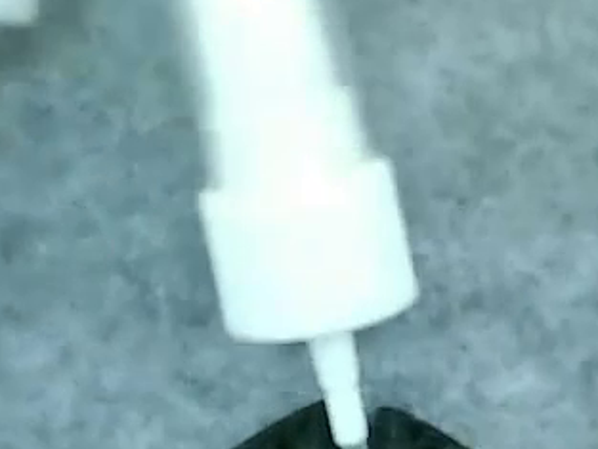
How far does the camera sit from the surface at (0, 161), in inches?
~4.6 in.

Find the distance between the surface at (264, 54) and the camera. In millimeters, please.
~93 mm.

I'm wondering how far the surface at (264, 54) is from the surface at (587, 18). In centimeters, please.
~3.8 cm.

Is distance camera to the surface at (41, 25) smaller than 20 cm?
Yes.

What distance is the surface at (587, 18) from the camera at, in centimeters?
~9.9 cm.

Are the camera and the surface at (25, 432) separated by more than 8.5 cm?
Yes.

